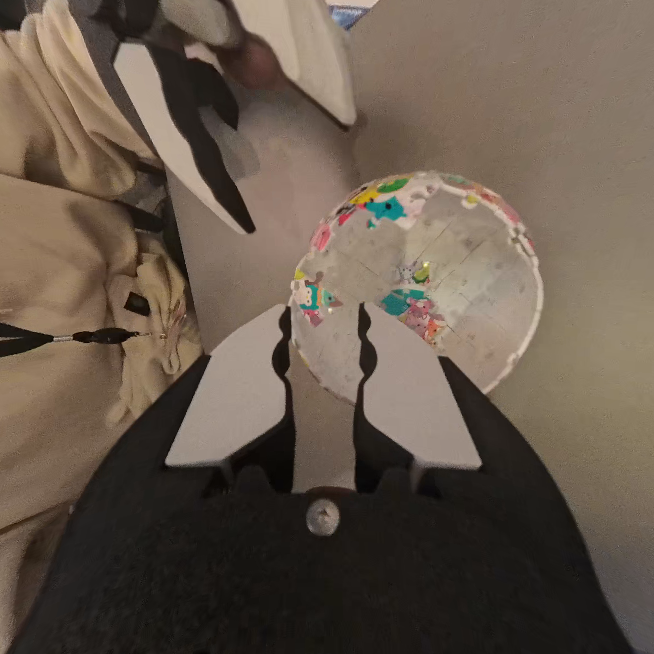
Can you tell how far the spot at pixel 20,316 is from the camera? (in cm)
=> 32.6 centimetres, roughly.
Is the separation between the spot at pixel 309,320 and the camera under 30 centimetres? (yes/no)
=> Yes
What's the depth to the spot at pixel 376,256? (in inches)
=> Looks like 5.0 inches.
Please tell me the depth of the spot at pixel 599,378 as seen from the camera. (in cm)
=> Estimated at 17.3 centimetres.
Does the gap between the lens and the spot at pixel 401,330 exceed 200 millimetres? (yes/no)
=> No
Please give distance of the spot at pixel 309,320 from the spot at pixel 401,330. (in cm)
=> approx 5.4 centimetres
